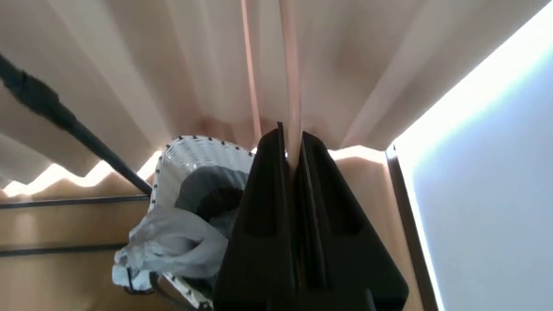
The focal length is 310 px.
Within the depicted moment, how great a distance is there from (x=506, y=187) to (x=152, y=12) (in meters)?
0.83

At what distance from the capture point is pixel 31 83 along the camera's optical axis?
0.970 ft

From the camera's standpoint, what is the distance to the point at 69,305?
0.90 m

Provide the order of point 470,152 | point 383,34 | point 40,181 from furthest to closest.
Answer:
point 40,181
point 470,152
point 383,34

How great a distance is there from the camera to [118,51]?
0.55m

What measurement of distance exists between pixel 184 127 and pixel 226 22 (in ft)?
1.35

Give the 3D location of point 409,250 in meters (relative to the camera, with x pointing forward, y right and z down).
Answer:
(1.107, 0.481, 0.342)

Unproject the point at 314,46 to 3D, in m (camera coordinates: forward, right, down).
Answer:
(0.651, 0.080, -0.233)

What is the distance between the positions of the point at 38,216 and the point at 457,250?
4.293 feet

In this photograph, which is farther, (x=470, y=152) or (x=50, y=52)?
(x=470, y=152)

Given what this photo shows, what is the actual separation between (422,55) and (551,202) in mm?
395

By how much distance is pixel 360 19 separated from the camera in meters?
0.59

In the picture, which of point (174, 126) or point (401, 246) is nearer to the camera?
point (174, 126)

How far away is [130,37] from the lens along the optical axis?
1.721 ft

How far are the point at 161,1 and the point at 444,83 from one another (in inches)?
27.64

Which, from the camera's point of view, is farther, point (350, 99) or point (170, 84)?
point (350, 99)

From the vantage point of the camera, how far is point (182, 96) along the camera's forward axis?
728 mm

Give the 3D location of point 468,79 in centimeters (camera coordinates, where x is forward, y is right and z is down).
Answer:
(78.3, 49.0, -19.5)

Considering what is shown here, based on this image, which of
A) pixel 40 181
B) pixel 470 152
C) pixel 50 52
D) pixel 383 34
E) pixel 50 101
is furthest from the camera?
pixel 40 181

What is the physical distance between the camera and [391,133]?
3.560 ft

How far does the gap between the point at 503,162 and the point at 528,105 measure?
13.7cm

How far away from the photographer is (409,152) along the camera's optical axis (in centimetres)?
105.8

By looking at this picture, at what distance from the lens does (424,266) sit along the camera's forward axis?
1.03 meters
